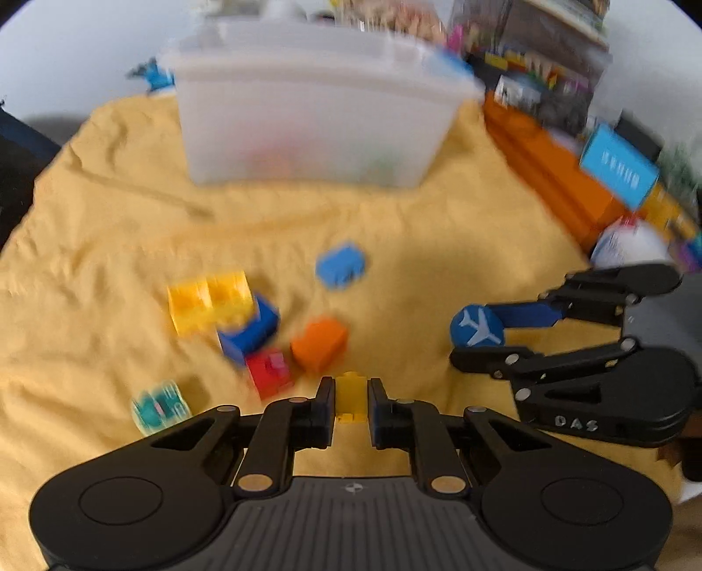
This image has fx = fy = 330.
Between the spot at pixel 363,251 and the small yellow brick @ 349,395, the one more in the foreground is the small yellow brick @ 349,395.
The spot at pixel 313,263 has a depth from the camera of 22 cm.
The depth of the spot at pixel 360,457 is 16 cm.
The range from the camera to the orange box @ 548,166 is 35 cm.
